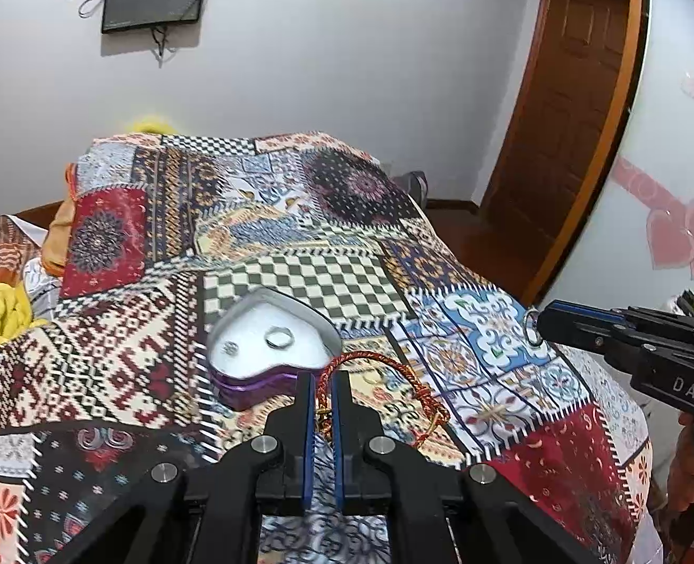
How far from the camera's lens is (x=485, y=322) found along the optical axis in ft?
1.153

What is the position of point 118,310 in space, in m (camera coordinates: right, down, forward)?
(-0.206, 0.023, 0.240)

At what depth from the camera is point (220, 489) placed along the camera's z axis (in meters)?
0.059

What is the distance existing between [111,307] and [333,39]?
1.462 metres

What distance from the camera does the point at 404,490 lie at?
0.062 meters

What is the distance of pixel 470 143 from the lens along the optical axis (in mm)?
1889

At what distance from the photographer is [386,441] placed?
0.258ft

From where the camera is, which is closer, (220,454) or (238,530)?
(238,530)

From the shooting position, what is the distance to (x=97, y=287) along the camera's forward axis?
0.399 m

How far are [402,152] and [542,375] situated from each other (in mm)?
1671

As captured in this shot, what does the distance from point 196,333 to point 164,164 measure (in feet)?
1.519

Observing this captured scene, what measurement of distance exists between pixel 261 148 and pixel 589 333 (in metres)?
0.793

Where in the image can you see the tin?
(272, 350)

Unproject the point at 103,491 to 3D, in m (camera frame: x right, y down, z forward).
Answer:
(-0.145, 0.125, 0.121)

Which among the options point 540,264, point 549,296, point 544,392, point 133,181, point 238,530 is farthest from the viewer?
point 540,264

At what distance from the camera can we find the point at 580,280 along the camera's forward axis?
102.7 centimetres

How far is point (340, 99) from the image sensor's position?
138.5cm

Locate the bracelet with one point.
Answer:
(380, 381)

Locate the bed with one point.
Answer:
[114,339]

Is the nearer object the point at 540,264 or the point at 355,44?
the point at 355,44
